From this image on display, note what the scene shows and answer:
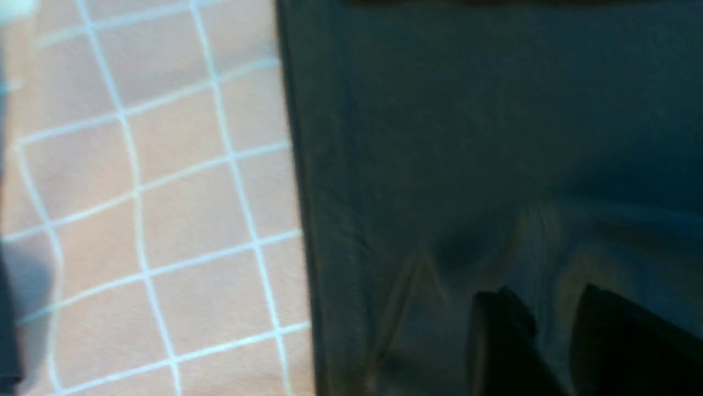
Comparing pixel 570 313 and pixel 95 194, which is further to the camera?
pixel 95 194

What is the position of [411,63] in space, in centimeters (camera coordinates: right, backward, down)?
(2.6, -22.2, -6.3)

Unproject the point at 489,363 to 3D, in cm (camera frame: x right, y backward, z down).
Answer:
(2.5, -9.4, 3.0)

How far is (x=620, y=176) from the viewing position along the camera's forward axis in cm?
21.1

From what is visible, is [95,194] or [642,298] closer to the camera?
[642,298]

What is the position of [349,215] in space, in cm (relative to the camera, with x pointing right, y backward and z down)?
(-0.2, -21.5, 0.5)

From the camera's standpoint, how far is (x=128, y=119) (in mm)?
238

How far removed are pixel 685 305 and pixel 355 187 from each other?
0.463 feet

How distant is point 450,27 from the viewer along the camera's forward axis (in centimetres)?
22.2

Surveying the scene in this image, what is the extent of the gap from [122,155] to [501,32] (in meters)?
0.183

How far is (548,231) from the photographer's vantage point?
0.212 m

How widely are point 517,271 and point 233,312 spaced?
124 millimetres

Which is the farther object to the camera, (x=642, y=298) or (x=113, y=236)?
(x=113, y=236)

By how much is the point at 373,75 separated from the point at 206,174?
8.8 cm

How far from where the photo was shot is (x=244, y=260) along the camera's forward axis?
220mm

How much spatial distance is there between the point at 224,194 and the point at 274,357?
7.5cm

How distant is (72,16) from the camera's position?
0.241 meters

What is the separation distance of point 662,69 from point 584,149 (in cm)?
4.6

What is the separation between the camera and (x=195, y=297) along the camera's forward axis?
21.9 cm

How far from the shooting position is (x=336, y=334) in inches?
8.21

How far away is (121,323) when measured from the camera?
22.1 cm
